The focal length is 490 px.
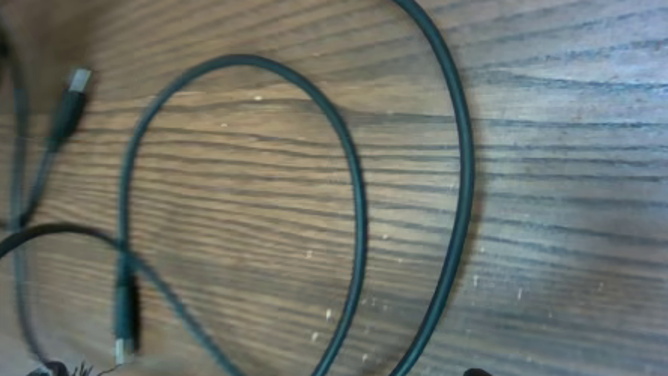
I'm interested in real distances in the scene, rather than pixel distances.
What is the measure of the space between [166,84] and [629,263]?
0.186 m

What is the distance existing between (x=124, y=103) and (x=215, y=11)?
6.6 centimetres

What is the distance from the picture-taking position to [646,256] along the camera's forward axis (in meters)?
0.139

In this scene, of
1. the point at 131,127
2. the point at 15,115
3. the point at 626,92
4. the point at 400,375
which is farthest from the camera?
the point at 15,115

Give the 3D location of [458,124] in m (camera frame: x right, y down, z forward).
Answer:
(0.038, -0.020, 0.160)

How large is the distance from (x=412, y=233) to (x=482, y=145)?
35mm

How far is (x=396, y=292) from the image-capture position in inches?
6.60

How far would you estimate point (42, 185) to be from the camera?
25.6 centimetres

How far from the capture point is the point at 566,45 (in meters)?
0.149

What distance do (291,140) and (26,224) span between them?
0.599ft

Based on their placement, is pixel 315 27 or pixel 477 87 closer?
pixel 477 87

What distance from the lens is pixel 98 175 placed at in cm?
23.5

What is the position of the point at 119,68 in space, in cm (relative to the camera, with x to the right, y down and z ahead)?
(-10.5, -5.9, 23.0)

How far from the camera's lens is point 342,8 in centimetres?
18.0

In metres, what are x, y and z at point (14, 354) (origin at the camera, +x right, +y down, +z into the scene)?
(-0.192, 0.100, 0.266)

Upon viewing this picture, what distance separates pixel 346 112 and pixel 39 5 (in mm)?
204

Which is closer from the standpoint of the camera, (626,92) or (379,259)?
(626,92)

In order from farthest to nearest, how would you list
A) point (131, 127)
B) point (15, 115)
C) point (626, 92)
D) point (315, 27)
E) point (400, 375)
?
1. point (15, 115)
2. point (131, 127)
3. point (315, 27)
4. point (400, 375)
5. point (626, 92)

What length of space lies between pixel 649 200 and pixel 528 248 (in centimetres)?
3.2

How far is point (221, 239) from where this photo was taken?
20.0 centimetres

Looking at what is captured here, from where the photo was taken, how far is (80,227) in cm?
24.1

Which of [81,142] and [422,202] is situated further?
[81,142]

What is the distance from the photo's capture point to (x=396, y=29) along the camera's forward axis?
6.72 inches
